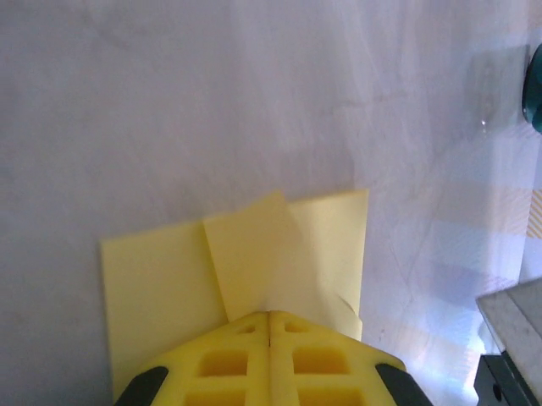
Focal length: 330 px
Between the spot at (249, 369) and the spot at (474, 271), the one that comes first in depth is the spot at (249, 369).
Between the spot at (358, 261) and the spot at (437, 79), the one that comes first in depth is the spot at (358, 261).
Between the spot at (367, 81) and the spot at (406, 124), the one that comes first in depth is the spot at (367, 81).
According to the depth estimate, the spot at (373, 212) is 136 mm from the camera.
